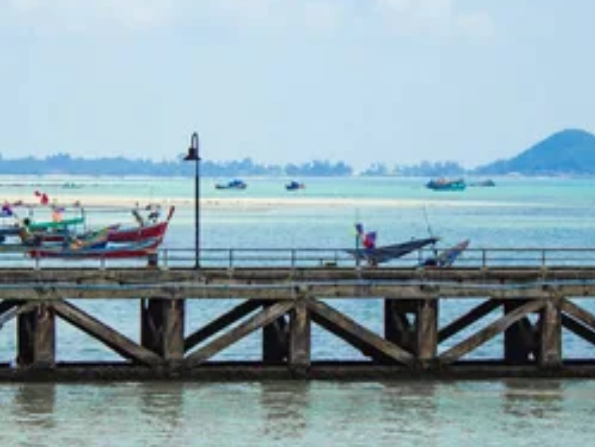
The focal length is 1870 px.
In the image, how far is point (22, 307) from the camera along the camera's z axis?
50.8 metres

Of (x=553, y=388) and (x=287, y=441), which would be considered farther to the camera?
(x=553, y=388)

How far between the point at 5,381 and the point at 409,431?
12.2 meters

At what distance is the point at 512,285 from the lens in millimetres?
53299

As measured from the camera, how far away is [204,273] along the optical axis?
2031 inches

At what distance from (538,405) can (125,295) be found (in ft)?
37.3

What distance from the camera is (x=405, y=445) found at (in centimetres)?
4277

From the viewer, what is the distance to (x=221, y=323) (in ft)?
181

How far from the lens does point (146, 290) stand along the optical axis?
50.9 meters

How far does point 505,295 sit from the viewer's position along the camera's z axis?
174ft

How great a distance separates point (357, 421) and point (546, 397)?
704 centimetres

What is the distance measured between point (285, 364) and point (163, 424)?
28.7ft

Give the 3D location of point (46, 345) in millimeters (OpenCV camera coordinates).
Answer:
(-6880, 3347, 51119)

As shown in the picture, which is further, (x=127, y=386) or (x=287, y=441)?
(x=127, y=386)

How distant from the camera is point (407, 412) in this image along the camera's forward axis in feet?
157

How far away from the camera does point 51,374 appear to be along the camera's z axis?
50991 mm

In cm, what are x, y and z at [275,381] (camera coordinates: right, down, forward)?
(-60, 439, 5224)

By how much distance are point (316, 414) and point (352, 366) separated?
673cm

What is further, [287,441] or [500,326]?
[500,326]

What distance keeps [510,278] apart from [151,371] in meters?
10.5

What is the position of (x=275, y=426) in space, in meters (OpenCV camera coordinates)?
(-0.51, 4.87, 44.94)
